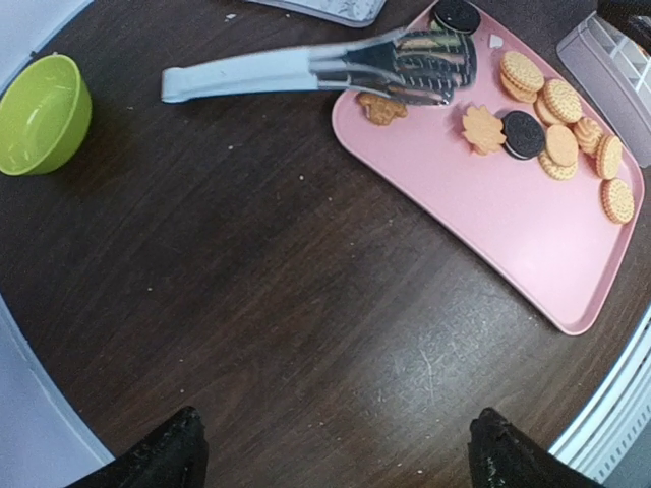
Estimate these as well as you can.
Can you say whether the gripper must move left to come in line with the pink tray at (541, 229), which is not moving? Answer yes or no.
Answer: no
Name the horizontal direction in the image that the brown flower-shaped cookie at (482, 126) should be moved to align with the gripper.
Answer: left
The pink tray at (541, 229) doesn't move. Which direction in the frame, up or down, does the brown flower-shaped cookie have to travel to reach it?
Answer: down
